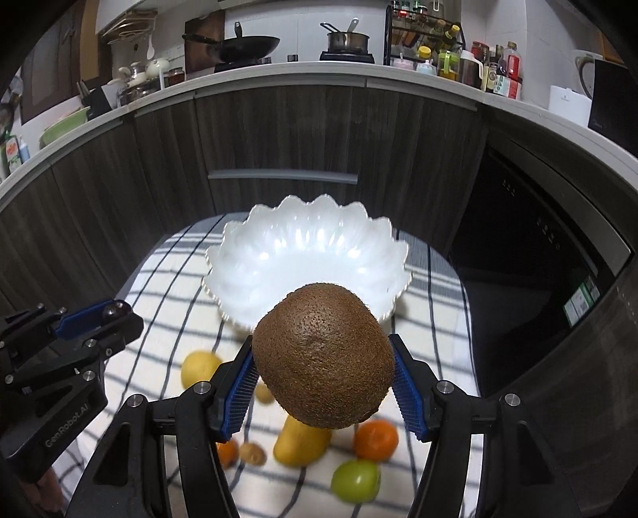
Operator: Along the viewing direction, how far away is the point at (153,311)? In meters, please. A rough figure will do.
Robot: about 0.32 meters
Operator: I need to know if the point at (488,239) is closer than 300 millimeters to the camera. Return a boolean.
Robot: false
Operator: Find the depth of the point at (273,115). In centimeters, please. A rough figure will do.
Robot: about 67 centimeters
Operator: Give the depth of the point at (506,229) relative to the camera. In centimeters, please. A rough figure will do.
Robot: about 50 centimeters
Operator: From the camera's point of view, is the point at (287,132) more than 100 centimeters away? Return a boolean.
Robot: false
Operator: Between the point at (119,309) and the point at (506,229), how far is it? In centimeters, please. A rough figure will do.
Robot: about 72 centimeters
